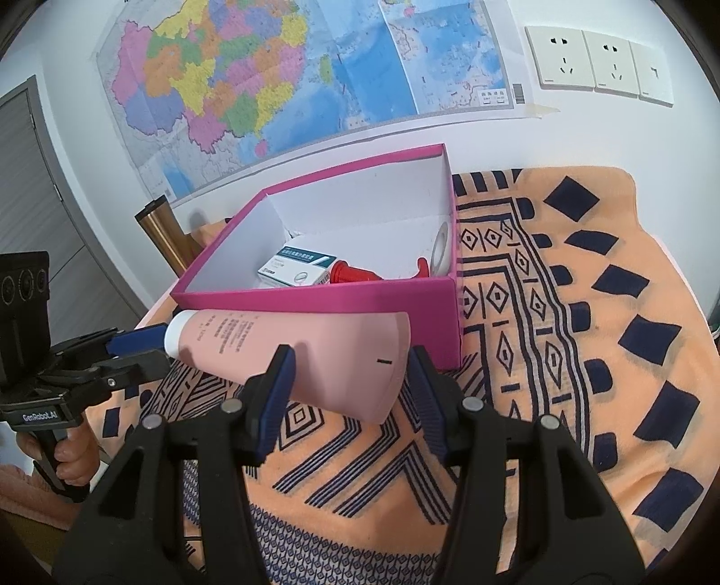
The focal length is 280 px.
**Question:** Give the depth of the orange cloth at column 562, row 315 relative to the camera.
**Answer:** 19 cm.

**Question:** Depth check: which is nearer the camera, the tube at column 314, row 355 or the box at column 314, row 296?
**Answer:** The tube.

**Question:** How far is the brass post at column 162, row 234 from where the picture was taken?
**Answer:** 47 cm.

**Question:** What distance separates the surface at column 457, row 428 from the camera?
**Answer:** 7 cm.

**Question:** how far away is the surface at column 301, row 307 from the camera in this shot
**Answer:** 20 cm.

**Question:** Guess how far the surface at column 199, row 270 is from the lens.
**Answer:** 31 cm.

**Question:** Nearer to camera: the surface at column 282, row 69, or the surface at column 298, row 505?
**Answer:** The surface at column 298, row 505.

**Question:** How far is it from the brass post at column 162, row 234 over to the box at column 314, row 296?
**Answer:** 48 cm.

